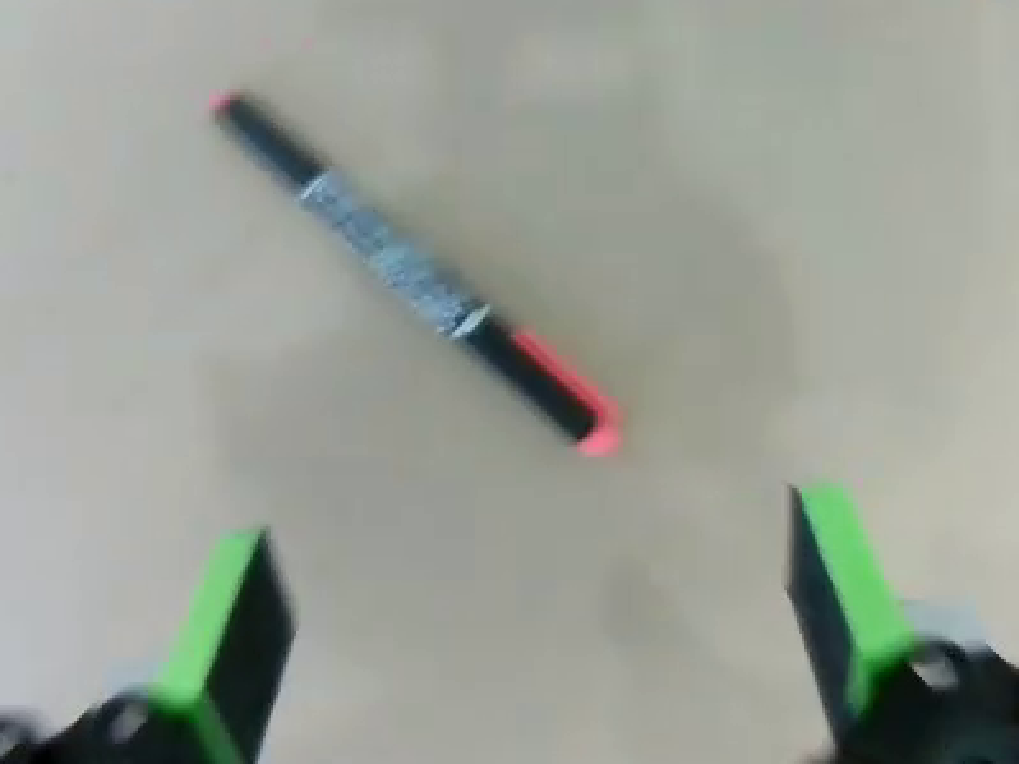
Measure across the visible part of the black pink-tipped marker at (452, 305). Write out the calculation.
Physical size ≈ 13.8 cm
Edge pixels: (212, 105), (616, 442)
Size in the image = sqrt((616 - 212)^2 + (442 - 105)^2) = 526 px
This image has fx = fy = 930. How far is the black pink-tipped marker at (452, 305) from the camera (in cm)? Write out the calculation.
Distance from the camera = focal length * physical size / size in the image = 930 * 13.8 / 526 = 24.4 cm
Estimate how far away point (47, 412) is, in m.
0.250
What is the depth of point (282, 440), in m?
0.249
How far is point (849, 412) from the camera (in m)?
0.246
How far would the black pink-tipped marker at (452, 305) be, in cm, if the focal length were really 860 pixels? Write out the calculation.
Distance from the camera = focal length * physical size / size in the image = 860 * 13.8 / 526 = 22.6 cm
